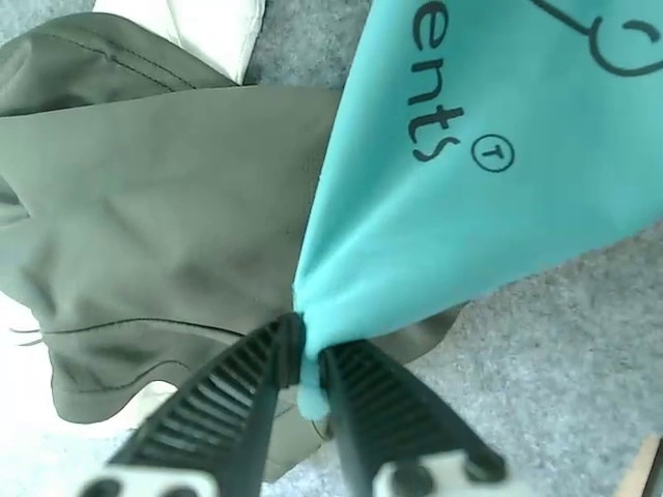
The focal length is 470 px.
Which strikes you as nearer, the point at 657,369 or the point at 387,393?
the point at 387,393

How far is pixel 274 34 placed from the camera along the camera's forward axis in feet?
0.607

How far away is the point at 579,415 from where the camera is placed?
0.626ft

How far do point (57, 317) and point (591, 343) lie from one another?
0.194 meters

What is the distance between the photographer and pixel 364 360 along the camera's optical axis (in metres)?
0.111

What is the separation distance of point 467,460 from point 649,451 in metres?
0.163

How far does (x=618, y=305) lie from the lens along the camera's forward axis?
0.176m

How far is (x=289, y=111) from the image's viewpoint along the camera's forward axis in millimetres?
166

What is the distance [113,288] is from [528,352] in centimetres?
15.7

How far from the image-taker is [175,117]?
173 millimetres

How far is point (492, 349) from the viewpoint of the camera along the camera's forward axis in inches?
7.55

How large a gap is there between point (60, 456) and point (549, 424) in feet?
0.871

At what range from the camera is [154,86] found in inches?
7.32

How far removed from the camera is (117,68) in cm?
18.5

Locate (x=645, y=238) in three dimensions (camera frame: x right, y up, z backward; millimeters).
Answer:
(118, 2, -172)

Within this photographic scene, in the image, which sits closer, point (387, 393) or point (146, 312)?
point (387, 393)

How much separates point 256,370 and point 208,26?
140 millimetres

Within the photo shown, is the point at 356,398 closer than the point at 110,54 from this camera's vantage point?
Yes

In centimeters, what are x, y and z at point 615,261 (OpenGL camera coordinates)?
(10.8, -0.6, -17.4)

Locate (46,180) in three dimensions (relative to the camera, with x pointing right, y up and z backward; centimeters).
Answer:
(-10.2, 2.4, -17.5)

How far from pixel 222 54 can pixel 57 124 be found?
0.068 m
